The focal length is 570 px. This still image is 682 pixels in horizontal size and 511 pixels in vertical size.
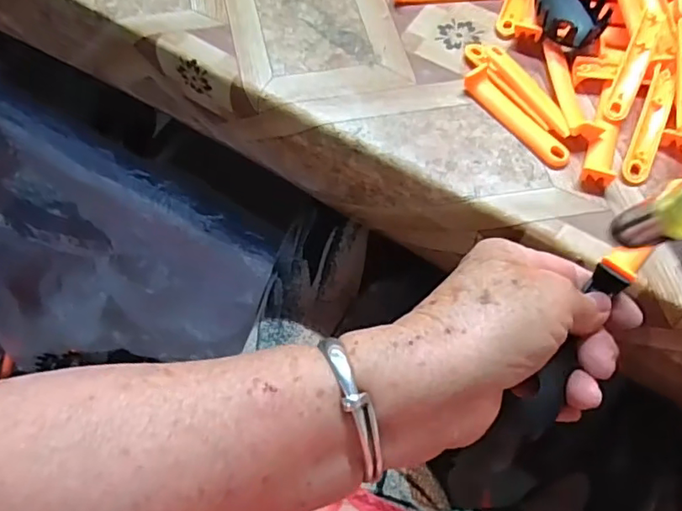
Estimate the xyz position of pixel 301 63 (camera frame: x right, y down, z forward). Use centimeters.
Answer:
(-2.5, -12.0, 35.5)

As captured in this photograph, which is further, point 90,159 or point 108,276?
point 108,276

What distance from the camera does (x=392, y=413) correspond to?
20.6 cm

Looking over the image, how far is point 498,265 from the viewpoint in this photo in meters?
0.236

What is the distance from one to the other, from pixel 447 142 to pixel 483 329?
0.480 ft

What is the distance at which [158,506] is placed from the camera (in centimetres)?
19.0

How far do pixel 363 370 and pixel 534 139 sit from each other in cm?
18.6

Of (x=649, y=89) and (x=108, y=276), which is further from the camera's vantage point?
(x=108, y=276)

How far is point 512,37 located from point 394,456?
0.269 m

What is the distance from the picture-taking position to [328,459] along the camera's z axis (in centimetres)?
20.9

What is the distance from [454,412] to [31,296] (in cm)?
85.8

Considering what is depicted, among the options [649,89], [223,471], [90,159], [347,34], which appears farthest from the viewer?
[90,159]

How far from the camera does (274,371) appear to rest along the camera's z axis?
20.7 centimetres

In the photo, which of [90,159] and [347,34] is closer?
[347,34]

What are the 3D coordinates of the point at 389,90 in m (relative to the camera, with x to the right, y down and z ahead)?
(0.029, -0.100, 0.342)

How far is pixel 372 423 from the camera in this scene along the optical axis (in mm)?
203

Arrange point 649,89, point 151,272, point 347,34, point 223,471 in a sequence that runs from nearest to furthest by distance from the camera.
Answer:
point 223,471 → point 649,89 → point 347,34 → point 151,272

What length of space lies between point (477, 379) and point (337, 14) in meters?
0.265

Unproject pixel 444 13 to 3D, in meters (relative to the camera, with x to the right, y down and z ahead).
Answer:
(0.067, -0.157, 0.367)

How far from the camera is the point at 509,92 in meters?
0.332

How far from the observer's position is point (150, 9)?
0.374 meters

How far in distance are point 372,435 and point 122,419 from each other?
88 millimetres

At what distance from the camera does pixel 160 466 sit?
0.191 m
